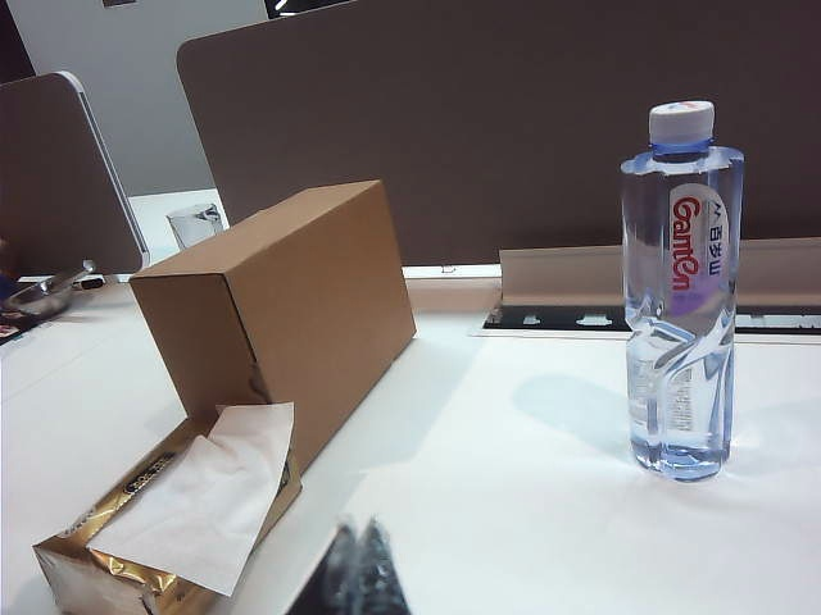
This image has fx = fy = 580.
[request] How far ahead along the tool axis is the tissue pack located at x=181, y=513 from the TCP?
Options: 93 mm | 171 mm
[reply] 171 mm
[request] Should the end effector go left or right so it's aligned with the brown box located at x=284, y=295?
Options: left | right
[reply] left
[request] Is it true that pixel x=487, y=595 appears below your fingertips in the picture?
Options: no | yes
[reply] yes
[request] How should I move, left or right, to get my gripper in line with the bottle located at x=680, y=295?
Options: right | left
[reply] right
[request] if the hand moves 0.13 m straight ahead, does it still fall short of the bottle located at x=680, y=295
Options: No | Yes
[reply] Yes
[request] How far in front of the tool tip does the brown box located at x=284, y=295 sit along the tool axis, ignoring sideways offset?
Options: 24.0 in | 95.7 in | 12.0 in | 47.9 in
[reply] 12.0 in
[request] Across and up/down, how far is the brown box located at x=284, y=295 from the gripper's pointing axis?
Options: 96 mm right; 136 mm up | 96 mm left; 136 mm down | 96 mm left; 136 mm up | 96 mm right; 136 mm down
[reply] 96 mm left; 136 mm down
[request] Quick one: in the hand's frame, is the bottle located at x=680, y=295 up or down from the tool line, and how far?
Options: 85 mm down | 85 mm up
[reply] 85 mm down
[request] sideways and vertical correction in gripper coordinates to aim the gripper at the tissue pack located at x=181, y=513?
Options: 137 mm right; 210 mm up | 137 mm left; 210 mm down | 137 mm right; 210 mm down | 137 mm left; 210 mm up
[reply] 137 mm left; 210 mm down
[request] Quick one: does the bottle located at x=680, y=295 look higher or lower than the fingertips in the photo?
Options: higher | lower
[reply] higher
